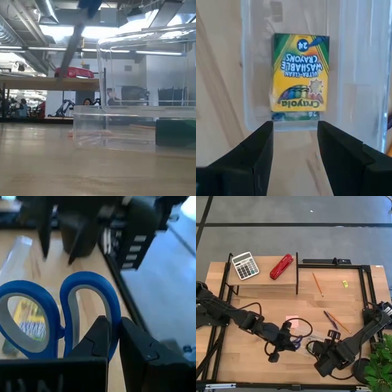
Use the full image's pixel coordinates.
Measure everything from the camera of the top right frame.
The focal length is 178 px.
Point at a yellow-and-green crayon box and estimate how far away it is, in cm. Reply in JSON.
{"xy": [300, 73], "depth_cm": 22.6}
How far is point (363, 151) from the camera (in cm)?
6.6
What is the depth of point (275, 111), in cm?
23.7
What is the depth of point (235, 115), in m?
0.25
